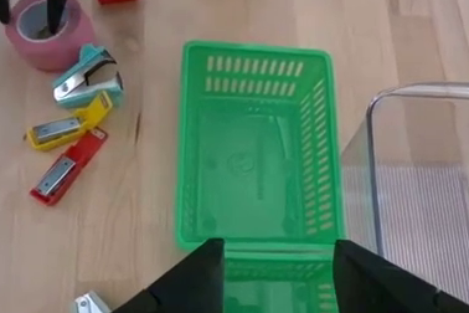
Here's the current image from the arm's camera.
If the gripper sweeps from the far right of the camera view to the far left, does it pass the pink tape roll after or before passing its current position? after
To get the pink tape roll more centred, should the arm rotate the camera a bit left? yes
